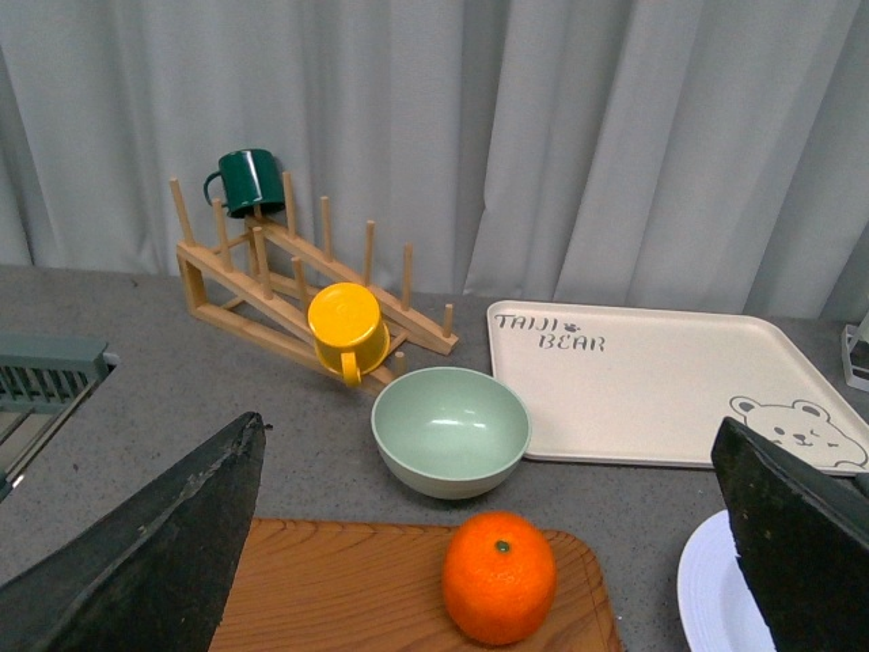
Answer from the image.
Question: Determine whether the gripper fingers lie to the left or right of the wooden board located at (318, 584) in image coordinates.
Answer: right

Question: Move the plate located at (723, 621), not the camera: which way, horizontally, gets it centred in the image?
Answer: left

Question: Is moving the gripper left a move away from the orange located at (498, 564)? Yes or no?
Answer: Yes

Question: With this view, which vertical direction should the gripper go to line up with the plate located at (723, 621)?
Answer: down

